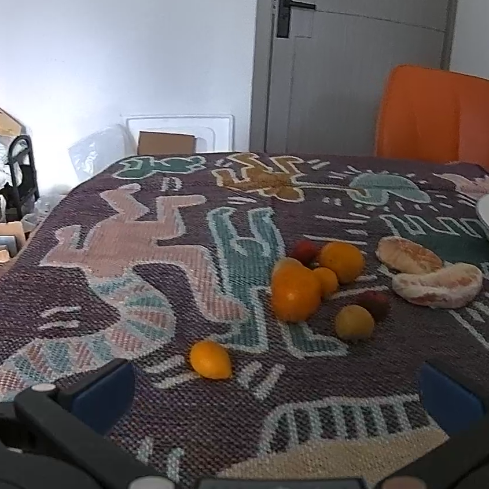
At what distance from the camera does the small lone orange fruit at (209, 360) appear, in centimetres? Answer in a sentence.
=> Measured from the camera, the small lone orange fruit at (209, 360) is 25.1 centimetres away.
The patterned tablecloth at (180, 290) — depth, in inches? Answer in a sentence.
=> The patterned tablecloth at (180, 290) lies at roughly 13.1 inches from the camera.
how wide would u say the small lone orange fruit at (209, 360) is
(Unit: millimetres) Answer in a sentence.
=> To grasp the small lone orange fruit at (209, 360), the gripper must open about 27 millimetres.
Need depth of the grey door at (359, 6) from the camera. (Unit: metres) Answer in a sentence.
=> The grey door at (359, 6) has a depth from the camera of 1.555 metres.
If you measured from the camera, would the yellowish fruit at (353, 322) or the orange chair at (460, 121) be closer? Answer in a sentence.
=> Between the yellowish fruit at (353, 322) and the orange chair at (460, 121), the lens is nearest to the yellowish fruit.
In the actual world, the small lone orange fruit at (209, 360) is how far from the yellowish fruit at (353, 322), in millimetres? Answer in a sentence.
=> distance from the small lone orange fruit at (209, 360) to the yellowish fruit at (353, 322) is roughly 102 millimetres
